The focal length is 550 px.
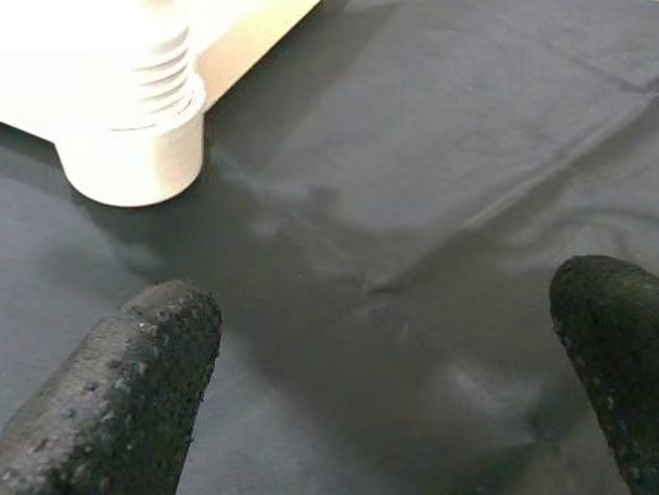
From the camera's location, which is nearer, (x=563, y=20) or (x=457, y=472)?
(x=457, y=472)

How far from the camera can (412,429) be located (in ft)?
0.65

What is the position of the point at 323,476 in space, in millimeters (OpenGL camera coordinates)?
(-2, -77, -186)

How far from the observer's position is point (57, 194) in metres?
0.25

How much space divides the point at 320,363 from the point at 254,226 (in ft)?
0.24

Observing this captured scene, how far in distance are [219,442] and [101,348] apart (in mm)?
131

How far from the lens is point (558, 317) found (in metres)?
0.10

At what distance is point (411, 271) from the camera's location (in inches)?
9.61

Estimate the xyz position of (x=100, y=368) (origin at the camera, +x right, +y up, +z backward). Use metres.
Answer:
(-0.028, -0.015, -0.068)

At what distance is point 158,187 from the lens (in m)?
0.24

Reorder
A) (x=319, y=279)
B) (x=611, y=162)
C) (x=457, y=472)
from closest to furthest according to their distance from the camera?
(x=457, y=472)
(x=319, y=279)
(x=611, y=162)

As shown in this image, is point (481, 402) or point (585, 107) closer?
point (481, 402)

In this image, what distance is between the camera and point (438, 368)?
0.705ft

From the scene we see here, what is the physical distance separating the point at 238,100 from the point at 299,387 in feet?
0.56

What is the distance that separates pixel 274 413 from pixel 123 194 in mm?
113

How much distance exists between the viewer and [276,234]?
0.824 feet

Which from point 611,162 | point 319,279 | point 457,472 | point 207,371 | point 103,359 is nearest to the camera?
point 103,359

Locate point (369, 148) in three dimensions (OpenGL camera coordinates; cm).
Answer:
(2.2, 5.3, -29.3)

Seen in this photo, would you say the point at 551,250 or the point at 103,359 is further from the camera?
the point at 551,250

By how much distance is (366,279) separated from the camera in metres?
0.24

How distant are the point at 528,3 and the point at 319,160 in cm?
24.6

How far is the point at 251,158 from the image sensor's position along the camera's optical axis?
0.28m
